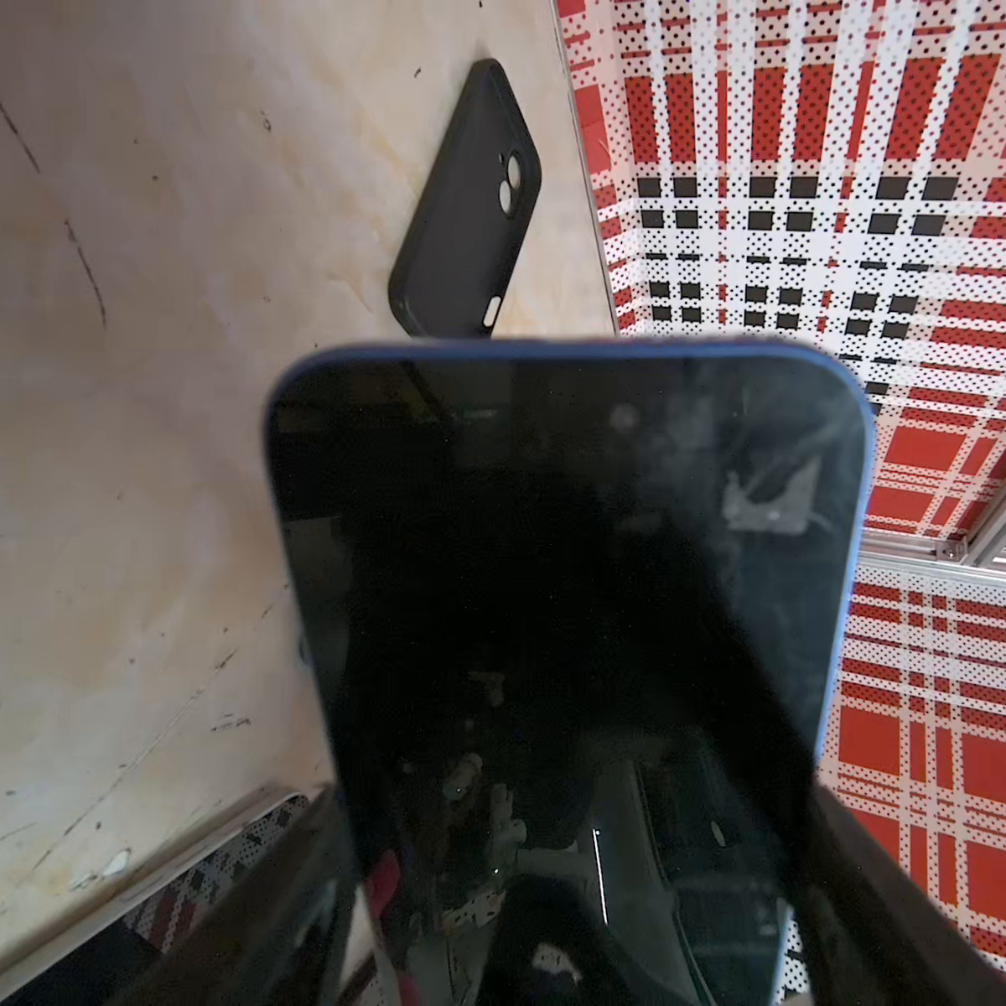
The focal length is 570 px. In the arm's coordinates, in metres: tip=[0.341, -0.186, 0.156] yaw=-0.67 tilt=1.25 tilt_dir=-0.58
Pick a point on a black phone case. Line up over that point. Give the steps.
Black phone case: at (459, 249)
Where the gripper would land: (570, 825)
Error right in the image ≈ 0.222 m, after correcting for the viewing angle (in raw pixels, the point is left of the landing spot)
Error up in the image ≈ 0.085 m
Image right, in the arm's axes = (cos(yaw), sin(yaw)) = (cos(-0.67), sin(-0.67)) = (0.784, -0.621)
Image up, in the arm's axes = (-sin(yaw), cos(yaw)) = (0.621, 0.784)
Move = error right × image right + error up × image up = 0.222 × (0.784, -0.621) + 0.085 × (0.621, 0.784) = (0.227, -0.071) m
Goal = tip + move = (0.341, -0.186) + (0.227, -0.071) = (0.568, -0.257) m
Length of the move = √(0.227² + (-0.071)²) = 0.238 m
Lined up before the move (within 0.02 m)? 0.238 ≥ 0.02, so no
